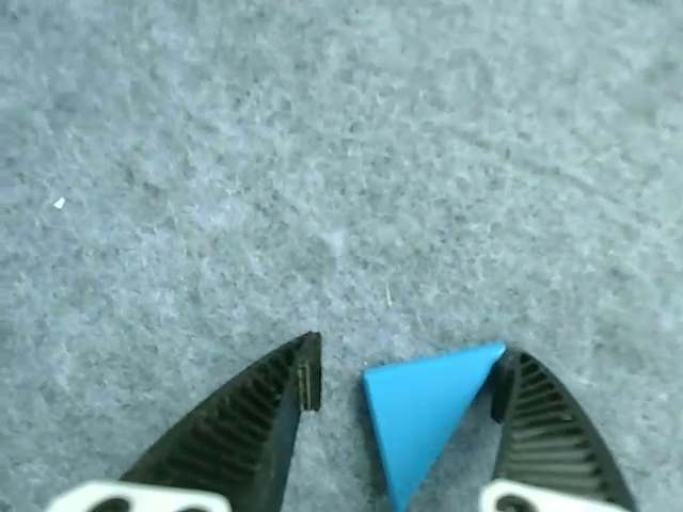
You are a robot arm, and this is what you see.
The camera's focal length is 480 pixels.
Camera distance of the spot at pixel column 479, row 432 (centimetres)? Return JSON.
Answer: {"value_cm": 12.0}
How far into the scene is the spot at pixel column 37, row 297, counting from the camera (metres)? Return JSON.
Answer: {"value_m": 0.130}
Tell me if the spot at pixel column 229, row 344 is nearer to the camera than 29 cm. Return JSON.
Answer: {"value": true}
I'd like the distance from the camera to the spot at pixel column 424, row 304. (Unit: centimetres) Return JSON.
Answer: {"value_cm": 12.0}
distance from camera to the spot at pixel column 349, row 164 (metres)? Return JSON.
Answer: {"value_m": 0.122}
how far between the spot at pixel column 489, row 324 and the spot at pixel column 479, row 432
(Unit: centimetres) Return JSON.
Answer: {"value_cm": 2.7}
